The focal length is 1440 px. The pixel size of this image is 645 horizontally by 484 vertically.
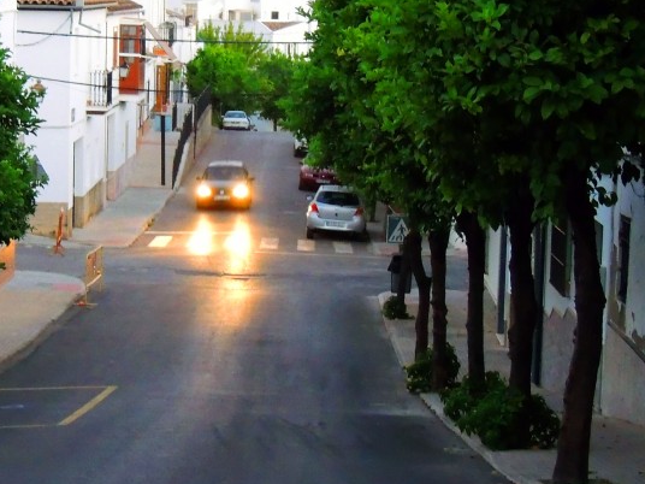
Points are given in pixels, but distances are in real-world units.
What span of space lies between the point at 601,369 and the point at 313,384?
4.59 meters

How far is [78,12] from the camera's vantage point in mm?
44971

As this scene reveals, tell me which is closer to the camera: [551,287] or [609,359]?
[609,359]

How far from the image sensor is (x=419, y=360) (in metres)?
23.7

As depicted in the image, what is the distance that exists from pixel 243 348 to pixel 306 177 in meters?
31.2

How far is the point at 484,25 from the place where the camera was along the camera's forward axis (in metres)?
11.4

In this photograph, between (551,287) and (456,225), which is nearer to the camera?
(456,225)

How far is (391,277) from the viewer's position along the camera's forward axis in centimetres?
3441

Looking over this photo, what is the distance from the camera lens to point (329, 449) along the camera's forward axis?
1659cm

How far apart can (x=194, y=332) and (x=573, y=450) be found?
16.6 meters

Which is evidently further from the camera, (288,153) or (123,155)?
(288,153)

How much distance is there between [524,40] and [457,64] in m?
0.53

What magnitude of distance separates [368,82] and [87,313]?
1364 centimetres

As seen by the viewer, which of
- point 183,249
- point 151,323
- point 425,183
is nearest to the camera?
point 425,183

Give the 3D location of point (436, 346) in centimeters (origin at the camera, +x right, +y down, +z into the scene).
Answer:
(174, 160, 2232)

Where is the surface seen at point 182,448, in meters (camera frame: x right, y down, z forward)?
(-1.57, 2.32, 16.11)

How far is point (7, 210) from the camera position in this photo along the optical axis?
23.7 meters

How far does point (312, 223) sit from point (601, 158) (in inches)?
1374

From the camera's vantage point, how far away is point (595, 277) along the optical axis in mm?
12914

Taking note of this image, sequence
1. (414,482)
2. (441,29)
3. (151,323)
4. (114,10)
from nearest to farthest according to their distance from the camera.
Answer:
(441,29)
(414,482)
(151,323)
(114,10)

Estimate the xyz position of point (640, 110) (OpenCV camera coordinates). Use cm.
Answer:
(243, -101, 1121)

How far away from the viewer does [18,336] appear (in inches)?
1134

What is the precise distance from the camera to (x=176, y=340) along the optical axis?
28.2 meters
